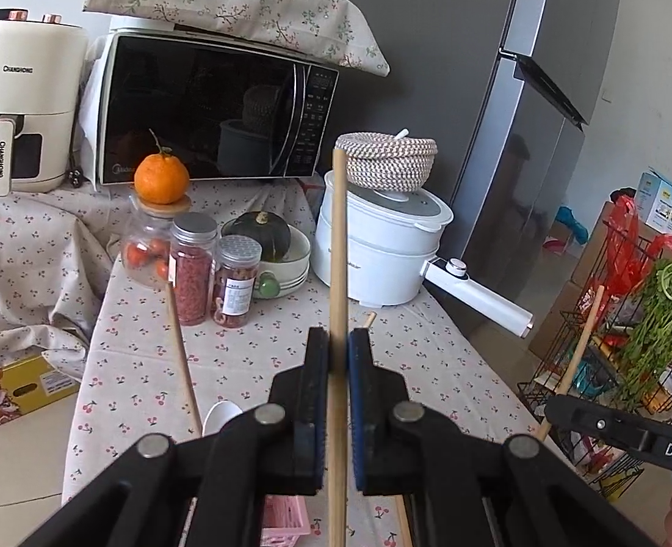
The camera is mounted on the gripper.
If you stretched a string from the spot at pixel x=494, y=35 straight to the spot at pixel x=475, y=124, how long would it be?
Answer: 199 millimetres
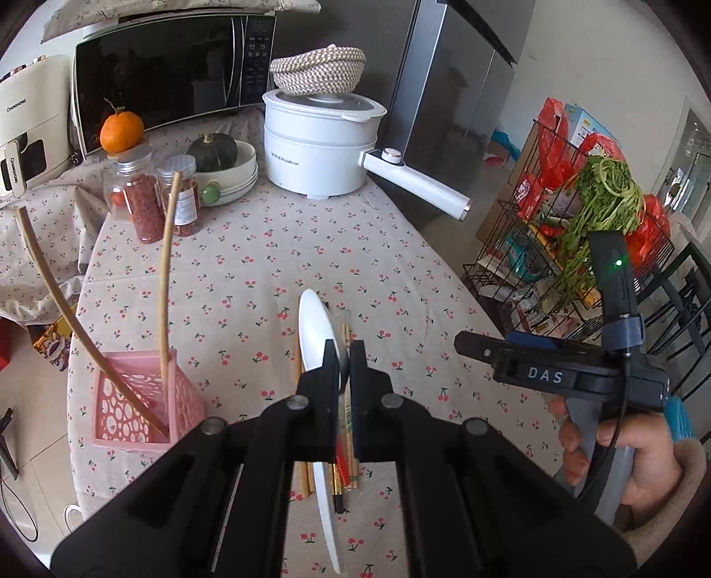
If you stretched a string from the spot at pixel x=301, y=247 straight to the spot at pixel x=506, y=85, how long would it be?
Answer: 1144 millimetres
